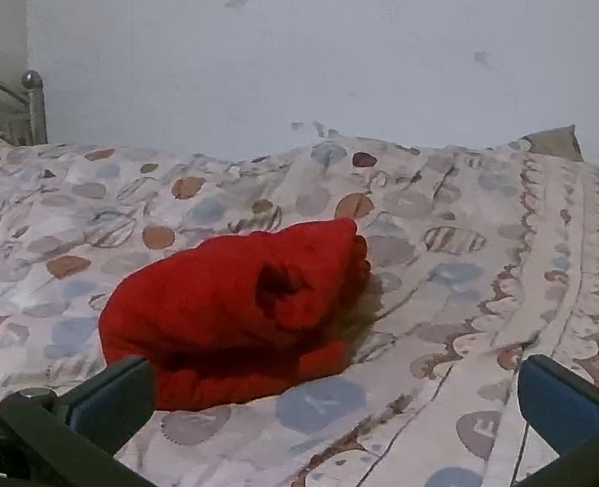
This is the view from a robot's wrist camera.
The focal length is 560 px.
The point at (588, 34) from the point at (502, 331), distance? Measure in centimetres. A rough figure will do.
My estimate is 136 cm.
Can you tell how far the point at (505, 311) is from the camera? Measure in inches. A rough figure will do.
It's 19 in away.
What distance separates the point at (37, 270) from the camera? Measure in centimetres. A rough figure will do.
Somewhere near 72 cm.
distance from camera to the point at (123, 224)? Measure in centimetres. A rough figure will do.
It's roughly 83 cm from the lens.
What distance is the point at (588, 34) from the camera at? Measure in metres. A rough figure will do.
Depth: 1.40 m.
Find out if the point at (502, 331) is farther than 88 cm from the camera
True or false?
False
